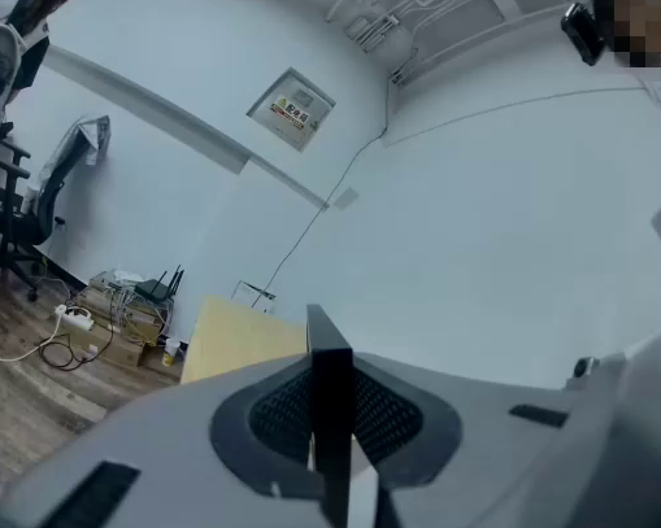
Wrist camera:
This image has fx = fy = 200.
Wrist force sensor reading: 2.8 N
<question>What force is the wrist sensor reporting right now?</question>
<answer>The wrist sensor is reporting 2.8 N.</answer>
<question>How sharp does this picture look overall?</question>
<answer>Somewhat soft and blurry</answer>
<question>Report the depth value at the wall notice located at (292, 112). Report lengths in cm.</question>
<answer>115.8 cm</answer>
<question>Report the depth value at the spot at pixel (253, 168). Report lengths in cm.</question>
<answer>114.3 cm</answer>
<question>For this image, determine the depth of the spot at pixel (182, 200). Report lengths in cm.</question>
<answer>104.4 cm</answer>
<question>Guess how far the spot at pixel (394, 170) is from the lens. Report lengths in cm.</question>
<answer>114.5 cm</answer>
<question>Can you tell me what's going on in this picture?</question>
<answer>A tilted wide-angle view of a room shows pale walls, an office chair, boxes with electronics and cables on a wood-look floor, and a grey and black device in the foreground.</answer>
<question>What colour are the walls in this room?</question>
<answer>The walls are white with a slight bluish tint.</answer>
